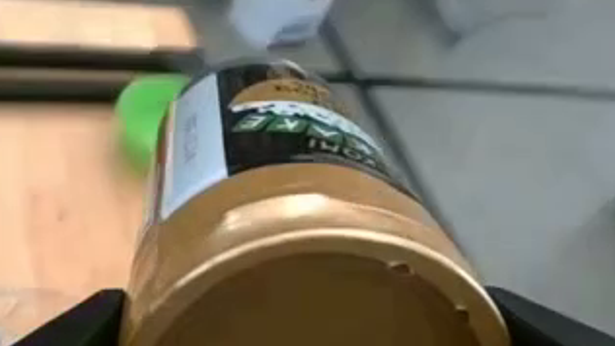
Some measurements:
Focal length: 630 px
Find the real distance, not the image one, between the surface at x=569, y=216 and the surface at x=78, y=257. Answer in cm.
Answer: Approx. 220.9 cm
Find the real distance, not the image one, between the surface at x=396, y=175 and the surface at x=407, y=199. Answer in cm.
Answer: Approx. 1.2 cm
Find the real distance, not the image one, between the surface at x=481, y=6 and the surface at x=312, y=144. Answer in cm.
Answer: Approx. 348.7 cm
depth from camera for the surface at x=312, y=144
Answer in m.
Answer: Approx. 0.107 m
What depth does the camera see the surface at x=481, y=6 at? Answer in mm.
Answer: Approx. 3376 mm
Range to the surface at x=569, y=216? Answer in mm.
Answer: Approx. 2419 mm
